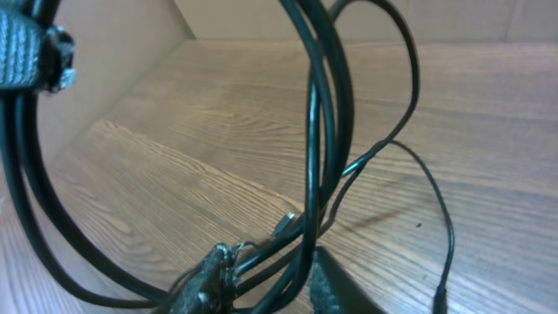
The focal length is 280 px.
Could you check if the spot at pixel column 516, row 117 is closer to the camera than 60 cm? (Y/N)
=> Y.
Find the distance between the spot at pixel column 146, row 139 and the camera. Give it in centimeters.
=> 64.3 cm.
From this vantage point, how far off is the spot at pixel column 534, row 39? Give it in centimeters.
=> 41.5 cm.
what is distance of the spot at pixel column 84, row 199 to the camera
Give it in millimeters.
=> 589 mm.
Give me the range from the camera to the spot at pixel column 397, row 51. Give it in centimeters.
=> 51.5 cm.
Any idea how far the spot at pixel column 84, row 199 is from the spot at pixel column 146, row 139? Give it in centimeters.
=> 17.6 cm.
